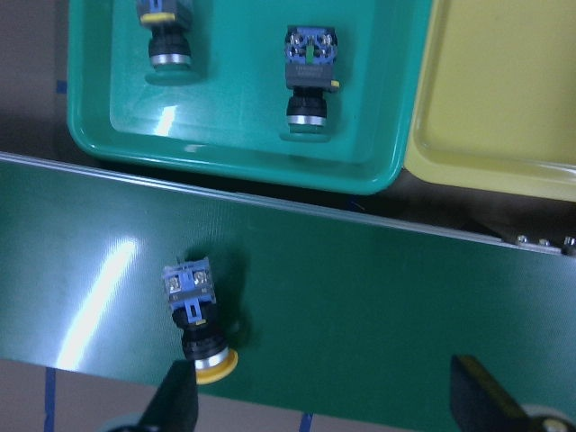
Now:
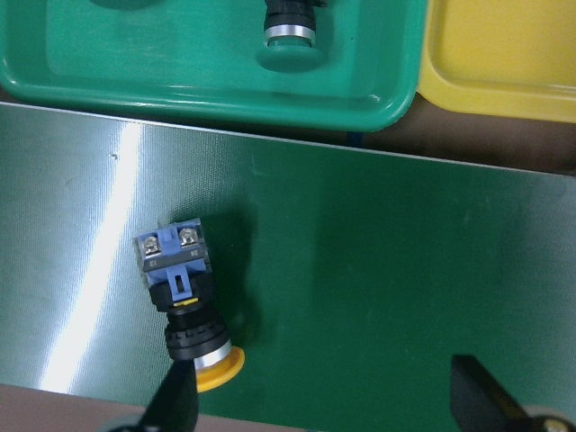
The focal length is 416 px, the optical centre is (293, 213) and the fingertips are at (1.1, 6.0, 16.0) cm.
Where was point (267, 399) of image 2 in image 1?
[255, 385]
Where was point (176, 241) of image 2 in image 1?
[192, 281]
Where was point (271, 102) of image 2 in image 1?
[286, 167]
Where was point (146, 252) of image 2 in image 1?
[170, 288]
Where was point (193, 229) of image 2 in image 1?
[203, 272]
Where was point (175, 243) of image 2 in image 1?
[190, 283]
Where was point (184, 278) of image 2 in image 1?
[197, 307]
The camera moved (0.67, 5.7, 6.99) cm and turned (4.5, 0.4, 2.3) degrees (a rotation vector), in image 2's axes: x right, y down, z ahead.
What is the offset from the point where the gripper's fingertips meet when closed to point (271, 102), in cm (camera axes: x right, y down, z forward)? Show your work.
Same point in image 1: (286, 167)
Lens distortion: small
Without the rotation = (286, 167) rotated by (-4.5, -0.4, -2.3) degrees = (282, 200)
Parallax in y = 200 - 102 = 98 px
Pixels from centre = 200 - 213 = -13 px
Depth = (focal length * move down - pixels from centre * move ahead) / parallax = (416 * 5.7 - (-13) * 6.99) / 98 = (2371.2 - (-90.87)) / 98 = 2462.07 / 98 = 25.1 cm
Right of the camera = (x - centre x) * depth / focal length = (271 - 293) * 25.1 / 416 = -1.3 cm
Down from the camera = (y - centre y) * depth / focal length = (102 - 213) * 25.1 / 416 = -6.7 cm
Offset = (right, down, depth) - fingertips = (-1.3, -6.7, 25.1) - (1.1, 6.0, 16.0) = (-2.4, -12.7, 9.1) cm
Between the fingers? no
